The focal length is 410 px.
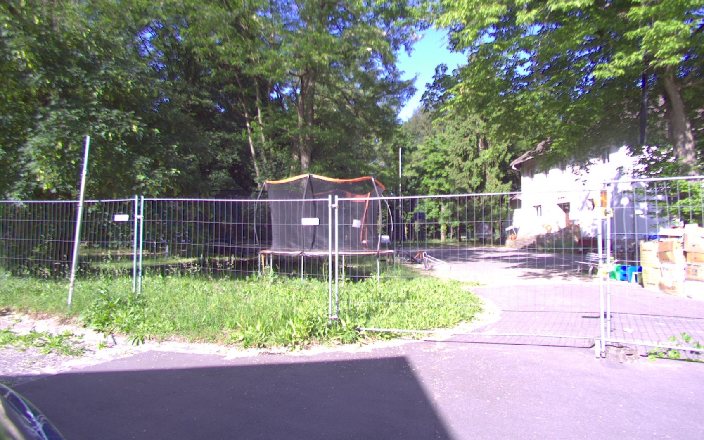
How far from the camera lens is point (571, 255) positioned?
24.0 meters

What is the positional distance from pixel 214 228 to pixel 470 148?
2985cm

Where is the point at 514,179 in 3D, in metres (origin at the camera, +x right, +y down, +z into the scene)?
(18.44, -4.49, 46.13)

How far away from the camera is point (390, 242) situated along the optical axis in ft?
37.9

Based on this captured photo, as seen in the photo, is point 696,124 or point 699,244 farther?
point 696,124

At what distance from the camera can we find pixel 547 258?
2251 centimetres

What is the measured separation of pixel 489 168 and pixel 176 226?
32.2 metres

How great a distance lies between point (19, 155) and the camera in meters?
8.80

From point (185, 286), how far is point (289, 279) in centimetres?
266

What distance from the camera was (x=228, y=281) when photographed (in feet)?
35.7

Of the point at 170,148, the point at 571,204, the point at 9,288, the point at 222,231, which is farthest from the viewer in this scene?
the point at 571,204

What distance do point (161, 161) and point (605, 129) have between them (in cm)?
1293

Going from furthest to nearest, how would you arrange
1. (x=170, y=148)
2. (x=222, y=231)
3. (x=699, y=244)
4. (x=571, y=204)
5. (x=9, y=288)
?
(x=571, y=204) → (x=222, y=231) → (x=170, y=148) → (x=699, y=244) → (x=9, y=288)

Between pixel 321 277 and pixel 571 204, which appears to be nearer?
pixel 321 277

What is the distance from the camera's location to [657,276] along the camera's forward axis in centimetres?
1003

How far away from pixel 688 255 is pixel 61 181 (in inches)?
527

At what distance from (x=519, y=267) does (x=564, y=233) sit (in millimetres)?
13041

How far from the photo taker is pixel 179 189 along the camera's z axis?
10023mm

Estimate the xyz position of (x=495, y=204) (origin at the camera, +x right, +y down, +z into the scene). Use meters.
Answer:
(12.85, -1.33, 36.59)

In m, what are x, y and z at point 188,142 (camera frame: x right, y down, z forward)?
(-4.07, -1.88, 10.36)

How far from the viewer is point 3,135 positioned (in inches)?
341

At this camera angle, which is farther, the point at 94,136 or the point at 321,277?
the point at 321,277

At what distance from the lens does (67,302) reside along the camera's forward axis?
6903 millimetres
